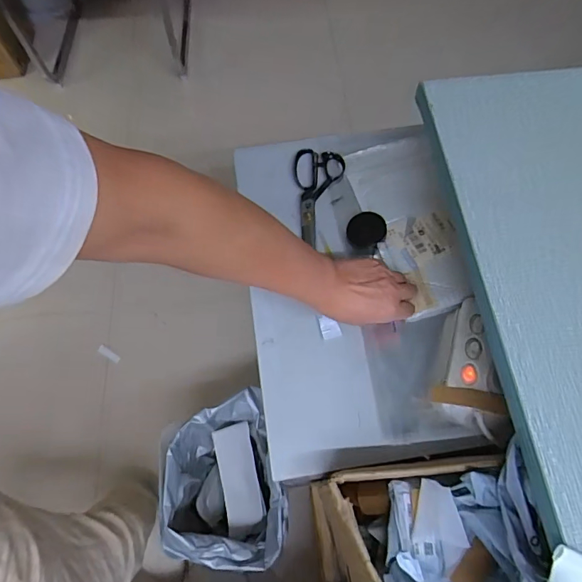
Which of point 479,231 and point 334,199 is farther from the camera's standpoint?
point 334,199

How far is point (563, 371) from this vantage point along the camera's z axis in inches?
15.05

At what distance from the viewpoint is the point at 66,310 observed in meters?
1.39

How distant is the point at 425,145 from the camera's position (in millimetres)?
681

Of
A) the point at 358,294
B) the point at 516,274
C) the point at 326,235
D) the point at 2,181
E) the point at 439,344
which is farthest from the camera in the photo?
the point at 326,235

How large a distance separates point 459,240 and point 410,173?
0.468 ft

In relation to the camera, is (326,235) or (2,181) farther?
(326,235)

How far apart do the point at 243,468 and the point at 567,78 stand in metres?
0.82

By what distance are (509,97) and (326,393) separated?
0.43 m

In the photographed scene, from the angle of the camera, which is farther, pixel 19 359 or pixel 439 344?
pixel 19 359

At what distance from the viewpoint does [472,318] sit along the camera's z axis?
1.774 ft

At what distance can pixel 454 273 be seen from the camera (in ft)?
1.90

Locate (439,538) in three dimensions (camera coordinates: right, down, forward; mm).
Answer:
(160, 267, 467)

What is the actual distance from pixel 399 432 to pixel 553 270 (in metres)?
0.24

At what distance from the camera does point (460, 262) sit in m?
0.58

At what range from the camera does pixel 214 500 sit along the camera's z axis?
2.699ft

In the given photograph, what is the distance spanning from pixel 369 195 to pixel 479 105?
183mm

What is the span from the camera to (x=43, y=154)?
0.20 metres

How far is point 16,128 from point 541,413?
0.42m

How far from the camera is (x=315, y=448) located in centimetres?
50.4

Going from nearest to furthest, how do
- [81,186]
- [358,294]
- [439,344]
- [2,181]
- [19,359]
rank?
[2,181] → [81,186] → [358,294] → [439,344] → [19,359]

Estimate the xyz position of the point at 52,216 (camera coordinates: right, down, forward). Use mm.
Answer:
(-114, -35, 206)

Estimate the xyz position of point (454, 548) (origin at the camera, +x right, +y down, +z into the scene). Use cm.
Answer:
(17.6, 27.7, 46.6)
